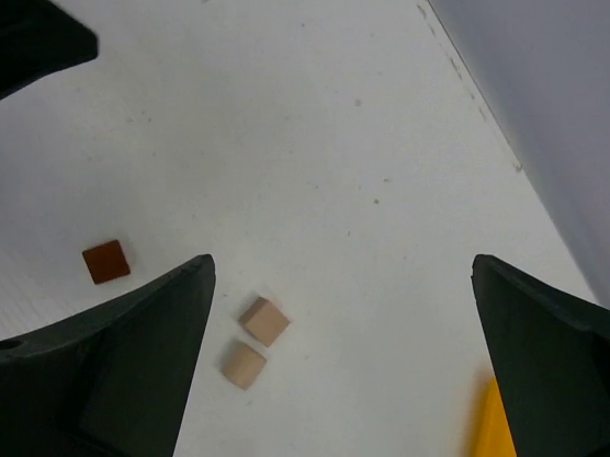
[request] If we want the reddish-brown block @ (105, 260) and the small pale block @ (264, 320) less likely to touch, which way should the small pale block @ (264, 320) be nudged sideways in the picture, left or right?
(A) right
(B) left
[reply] (A)
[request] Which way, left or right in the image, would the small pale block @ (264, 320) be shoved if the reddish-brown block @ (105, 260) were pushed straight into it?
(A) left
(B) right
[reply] (B)
